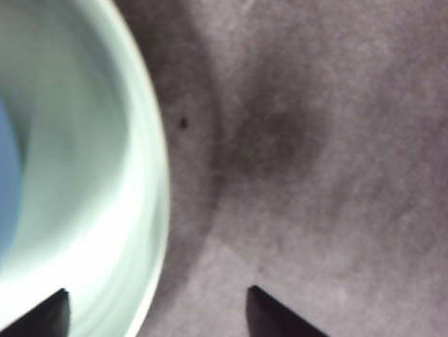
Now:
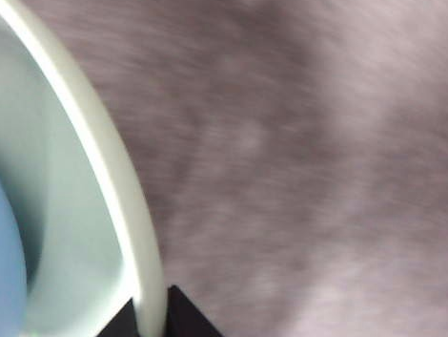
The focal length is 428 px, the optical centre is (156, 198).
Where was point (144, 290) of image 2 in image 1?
moved
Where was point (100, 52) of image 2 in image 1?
out of view
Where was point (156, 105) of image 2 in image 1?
out of view
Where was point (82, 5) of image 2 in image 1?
out of view
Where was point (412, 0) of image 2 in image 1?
out of view
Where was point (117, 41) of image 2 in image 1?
out of view
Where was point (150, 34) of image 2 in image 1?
out of view
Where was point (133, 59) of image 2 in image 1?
out of view
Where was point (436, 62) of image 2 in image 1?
out of view
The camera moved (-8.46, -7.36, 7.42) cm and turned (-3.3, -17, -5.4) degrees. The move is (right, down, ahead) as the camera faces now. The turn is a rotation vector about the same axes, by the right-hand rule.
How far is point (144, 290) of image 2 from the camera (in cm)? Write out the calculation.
Same point in image 1: it moved, so can't triangulate
Depth ≈ 9.7 cm
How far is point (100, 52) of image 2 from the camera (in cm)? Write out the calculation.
Same point in image 1: out of view, so can't triangulate
Depth ≈ 16.9 cm
